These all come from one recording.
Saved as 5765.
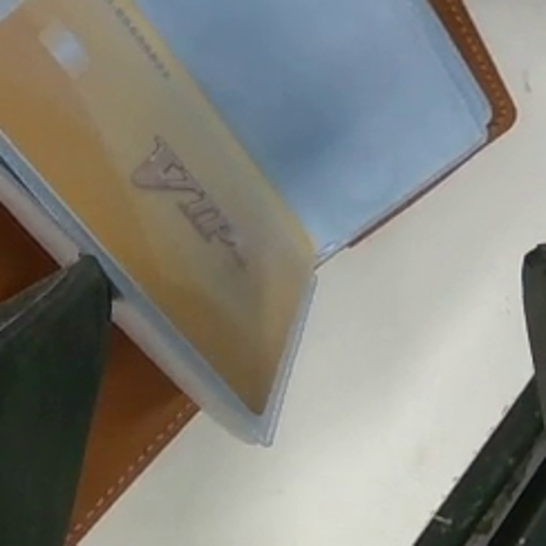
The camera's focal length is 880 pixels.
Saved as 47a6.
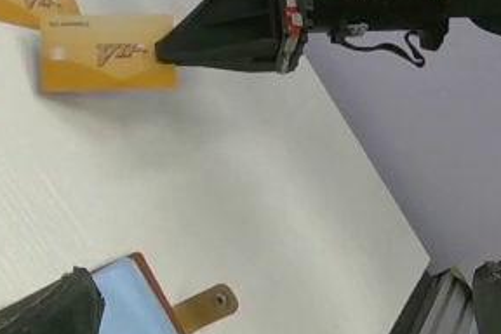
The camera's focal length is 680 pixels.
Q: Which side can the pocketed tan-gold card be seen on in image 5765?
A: Left
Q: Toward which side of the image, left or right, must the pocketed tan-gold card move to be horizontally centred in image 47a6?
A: Right
